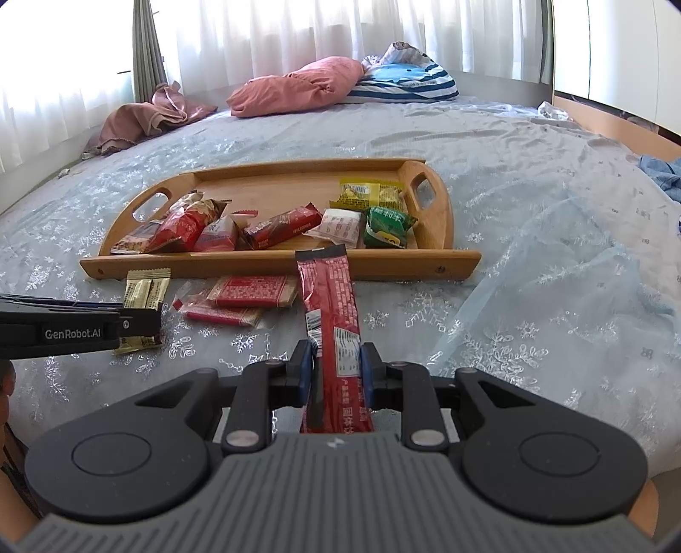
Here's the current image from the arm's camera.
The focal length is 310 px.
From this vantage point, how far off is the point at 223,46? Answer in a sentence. The point at 223,46 lies at roughly 138.4 centimetres from the camera.
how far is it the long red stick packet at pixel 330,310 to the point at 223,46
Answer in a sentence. Between the long red stick packet at pixel 330,310 and the point at 223,46, the distance is 189.4 centimetres.
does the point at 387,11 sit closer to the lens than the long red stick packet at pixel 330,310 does No.
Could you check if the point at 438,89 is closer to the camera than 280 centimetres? Yes.
